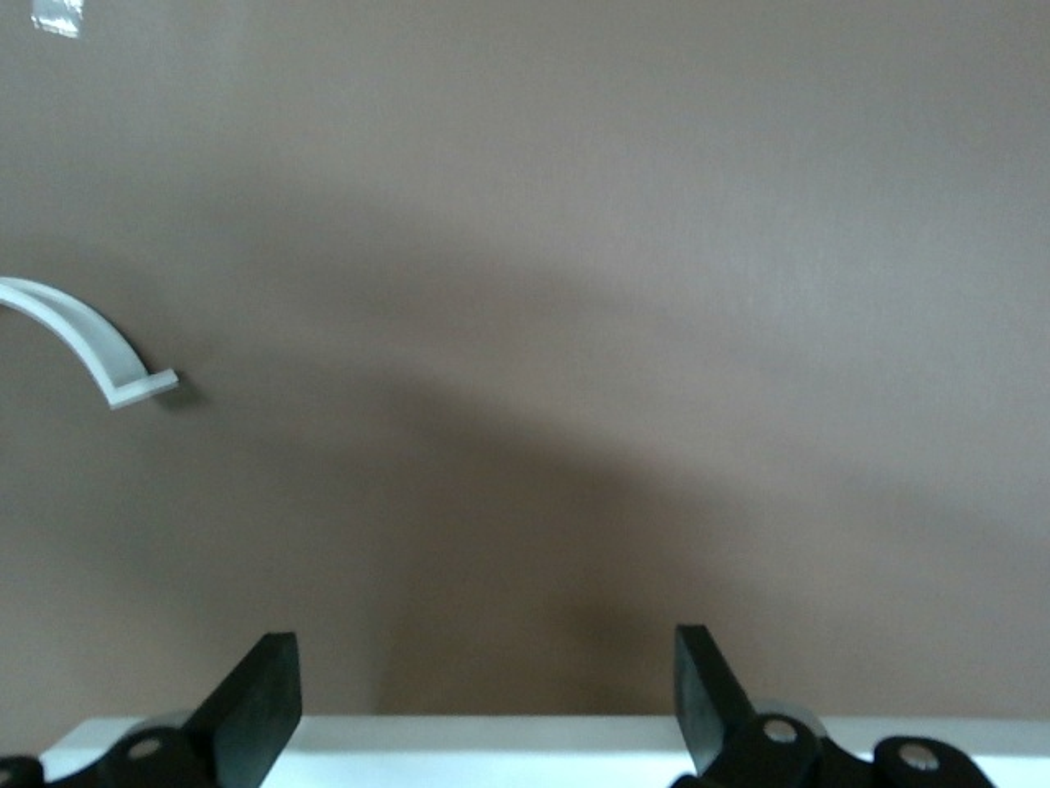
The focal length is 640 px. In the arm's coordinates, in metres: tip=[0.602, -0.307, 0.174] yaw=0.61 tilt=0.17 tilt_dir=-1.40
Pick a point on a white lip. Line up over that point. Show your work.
White lip: pixel (525, 749)
Going straight down, the gripper lands at: (535, 436)
Error right in the picture: about 0.009 m
Error up in the picture: about -0.020 m
Picture right, in the arm's axes = (cos(yaw), sin(yaw)) = (cos(0.61), sin(0.61)) = (0.820, 0.573)
Picture up, in the arm's axes = (-sin(yaw), cos(yaw)) = (-0.573, 0.820)
Move = error right * picture right + error up * picture up = 0.009 * (0.820, 0.573) + (-0.020) * (-0.573, 0.820) = (0.019, -0.011) m
Goal = tip + move = (0.602, -0.307) + (0.019, -0.011) = (0.621, -0.318) m
Length of the move = sqrt(0.019^2 + (-0.011)^2) = 0.022 m
Already lined up (within 0.02 m)? 0.022 >= 0.02, so no
